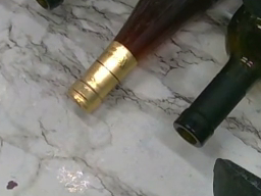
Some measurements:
The gold cap near <105, 74> — depth? Measure in meters.
0.345 meters.
How far apart are the surface at <254, 36> and the gold cap near <105, 74> in real space, point to point? Measure in meters.
0.125 meters.
How much distance separates the camera from the surface at <41, 185>? Measure in meters.
0.342 meters.
